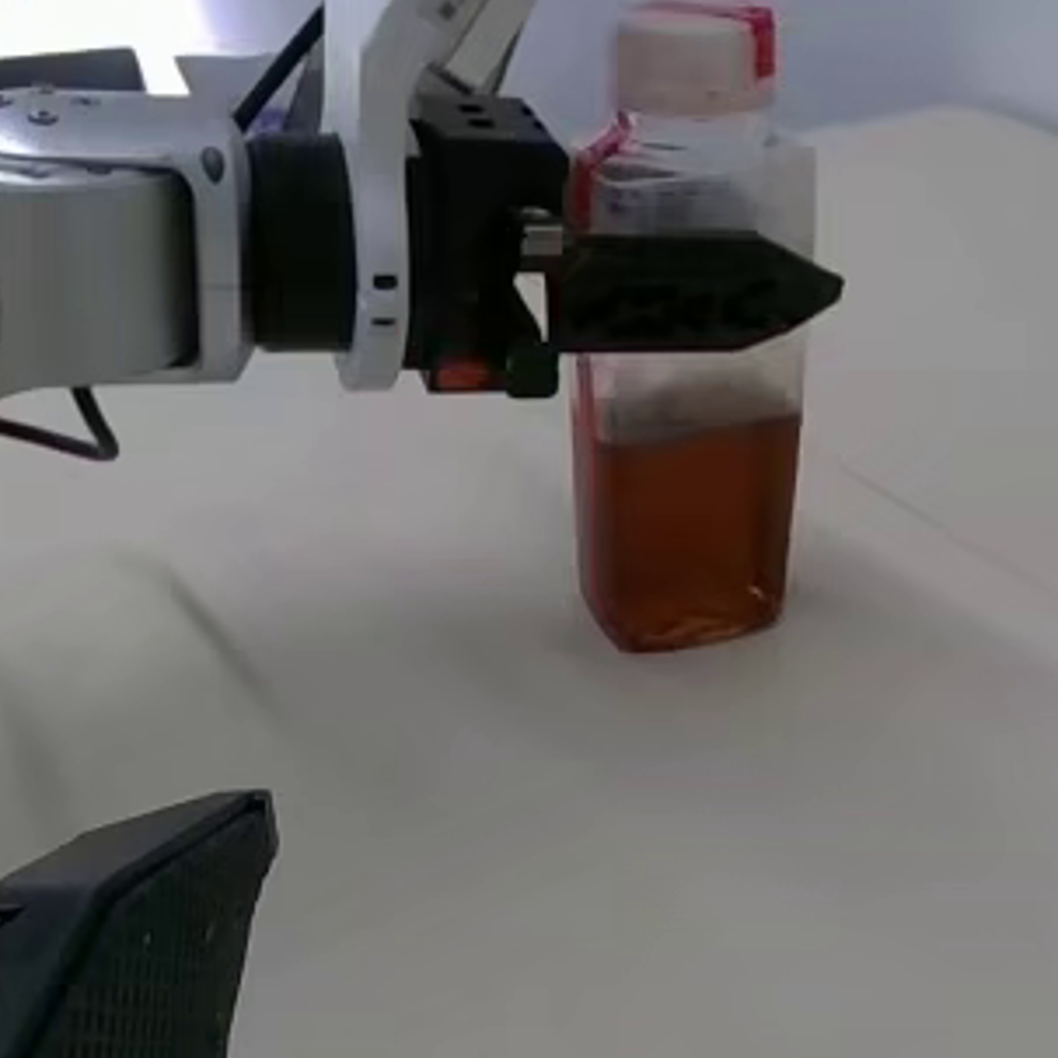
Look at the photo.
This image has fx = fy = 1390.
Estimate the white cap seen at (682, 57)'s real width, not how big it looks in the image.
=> Approximately 0.024 meters.
